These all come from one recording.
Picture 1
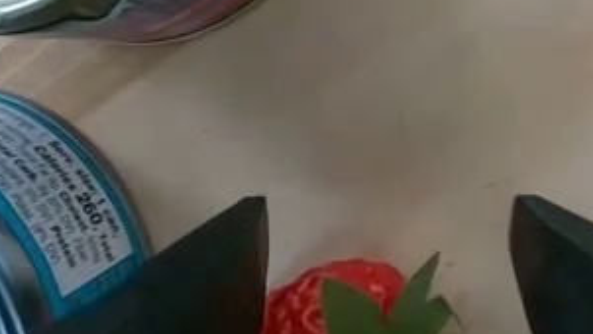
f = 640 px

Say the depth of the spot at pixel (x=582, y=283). approximately 8.3 centimetres
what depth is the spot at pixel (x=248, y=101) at approximately 11.9 centimetres
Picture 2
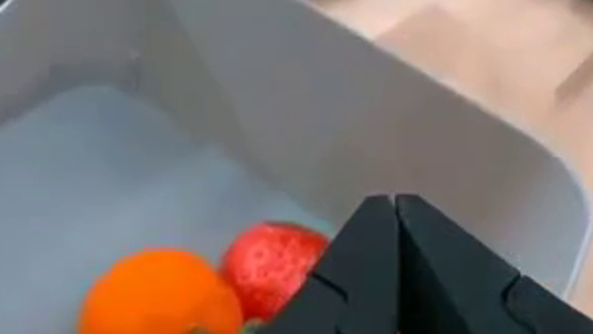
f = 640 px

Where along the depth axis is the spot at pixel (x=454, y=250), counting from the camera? approximately 8.2 centimetres
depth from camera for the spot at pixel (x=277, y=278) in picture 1 approximately 12.6 centimetres
